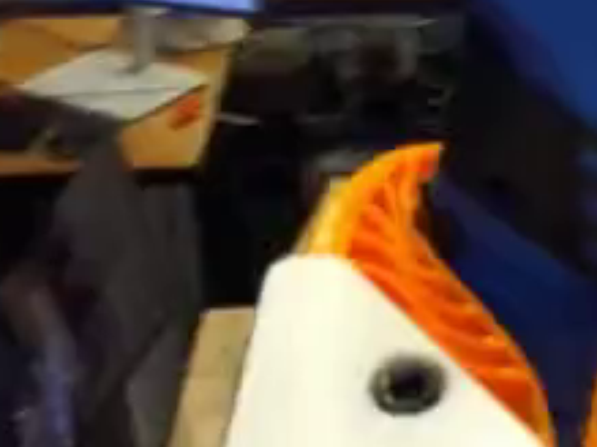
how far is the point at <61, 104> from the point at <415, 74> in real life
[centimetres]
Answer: 194.1cm
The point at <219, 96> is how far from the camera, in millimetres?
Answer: 1876mm
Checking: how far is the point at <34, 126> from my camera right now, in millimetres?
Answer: 1755mm
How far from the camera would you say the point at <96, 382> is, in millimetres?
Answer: 858mm
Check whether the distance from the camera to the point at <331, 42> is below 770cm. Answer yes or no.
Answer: yes
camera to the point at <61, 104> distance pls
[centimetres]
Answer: 182.3cm
